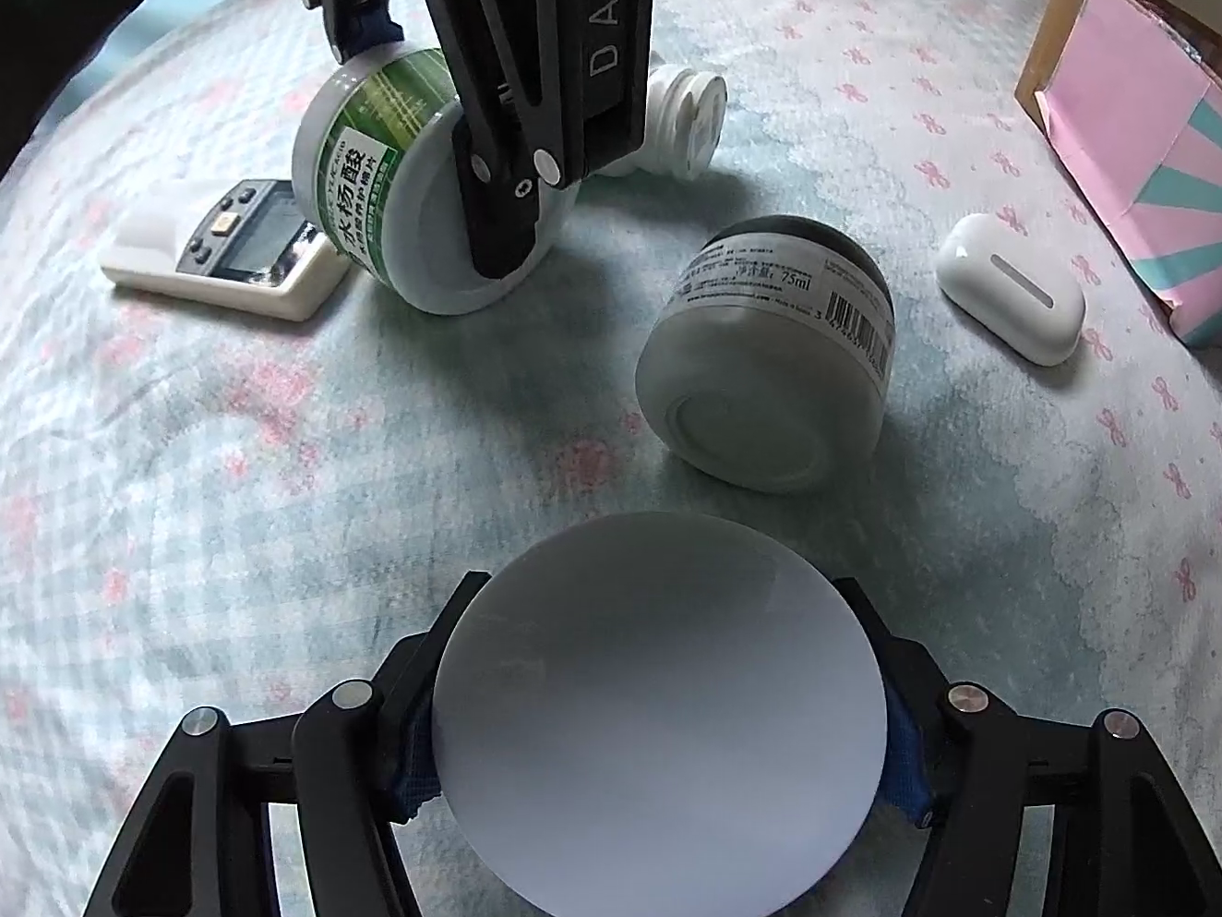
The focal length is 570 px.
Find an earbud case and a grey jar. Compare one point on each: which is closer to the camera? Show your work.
Earbud case: pixel (1014, 300), depth ~ 15.2 cm
Grey jar: pixel (774, 365), depth ~ 10.2 cm
Comparison: 10.2 < 15.2
Closer to the camera: grey jar
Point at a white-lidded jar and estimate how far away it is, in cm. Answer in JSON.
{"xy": [659, 762], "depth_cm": 7.1}
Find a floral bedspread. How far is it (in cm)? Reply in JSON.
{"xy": [202, 522], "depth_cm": 12.6}
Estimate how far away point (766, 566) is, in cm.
8.3
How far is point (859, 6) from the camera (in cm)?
25.5
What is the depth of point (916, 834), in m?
0.099
